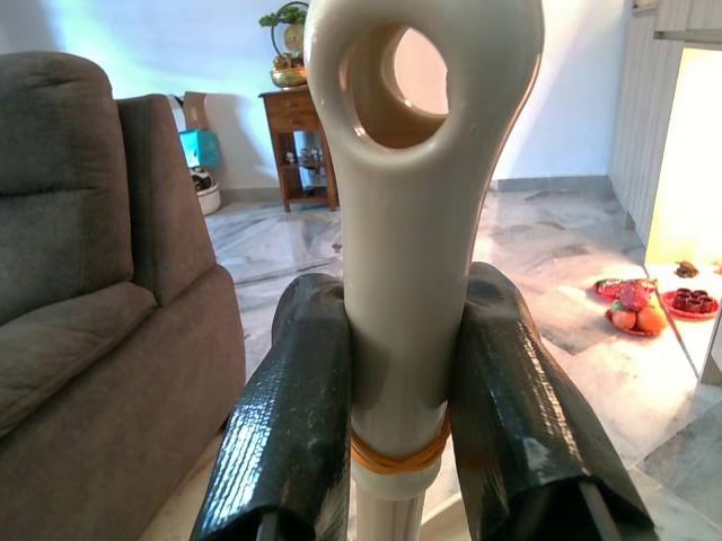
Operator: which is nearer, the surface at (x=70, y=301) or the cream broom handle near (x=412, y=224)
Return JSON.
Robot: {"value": "cream broom handle near (x=412, y=224)"}
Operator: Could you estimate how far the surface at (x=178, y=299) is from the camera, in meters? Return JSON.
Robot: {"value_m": 0.921}
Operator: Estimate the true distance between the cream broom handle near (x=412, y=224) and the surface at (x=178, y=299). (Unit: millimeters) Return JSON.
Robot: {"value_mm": 939}
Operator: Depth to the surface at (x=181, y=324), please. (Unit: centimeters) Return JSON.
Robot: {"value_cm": 91.0}
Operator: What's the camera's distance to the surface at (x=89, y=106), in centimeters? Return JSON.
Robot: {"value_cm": 79.3}
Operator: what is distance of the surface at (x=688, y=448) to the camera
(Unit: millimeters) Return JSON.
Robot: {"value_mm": 992}
